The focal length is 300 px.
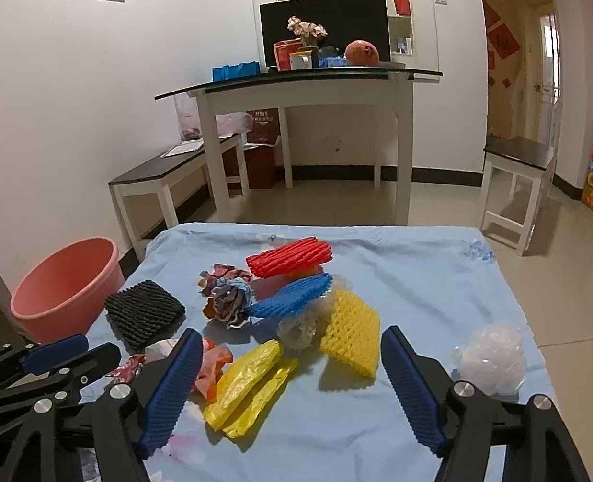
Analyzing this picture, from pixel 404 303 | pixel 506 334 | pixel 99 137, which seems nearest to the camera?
pixel 506 334

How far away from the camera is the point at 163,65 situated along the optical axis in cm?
134.8

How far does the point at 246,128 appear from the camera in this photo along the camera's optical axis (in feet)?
5.685

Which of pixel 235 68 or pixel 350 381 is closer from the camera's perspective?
pixel 350 381

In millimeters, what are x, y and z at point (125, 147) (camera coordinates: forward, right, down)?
(1174, -805, -452)

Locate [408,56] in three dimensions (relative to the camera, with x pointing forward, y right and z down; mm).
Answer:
(1557, 730, -1216)

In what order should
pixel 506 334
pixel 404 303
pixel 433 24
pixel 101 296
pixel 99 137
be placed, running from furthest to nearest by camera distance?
1. pixel 433 24
2. pixel 99 137
3. pixel 101 296
4. pixel 404 303
5. pixel 506 334

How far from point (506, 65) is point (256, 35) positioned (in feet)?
8.836

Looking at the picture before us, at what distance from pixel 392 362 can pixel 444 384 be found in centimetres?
2.7

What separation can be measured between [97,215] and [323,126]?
1.508m

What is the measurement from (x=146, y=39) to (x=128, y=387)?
1.740 meters

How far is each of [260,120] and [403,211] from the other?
128.9cm

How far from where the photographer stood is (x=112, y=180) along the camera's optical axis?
43.68 inches

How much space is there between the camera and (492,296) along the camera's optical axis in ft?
0.931

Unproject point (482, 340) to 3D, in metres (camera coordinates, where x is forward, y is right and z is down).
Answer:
(0.189, 0.147, 0.077)

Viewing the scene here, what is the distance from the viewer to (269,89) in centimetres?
76.8

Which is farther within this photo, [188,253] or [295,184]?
[295,184]

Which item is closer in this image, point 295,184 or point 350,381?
point 350,381

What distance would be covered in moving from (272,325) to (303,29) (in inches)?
58.94

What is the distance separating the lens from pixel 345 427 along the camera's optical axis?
0.628ft

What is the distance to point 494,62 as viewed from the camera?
87.68 inches

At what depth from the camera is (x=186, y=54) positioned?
1535 mm

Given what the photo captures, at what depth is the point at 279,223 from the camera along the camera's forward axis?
1.580m
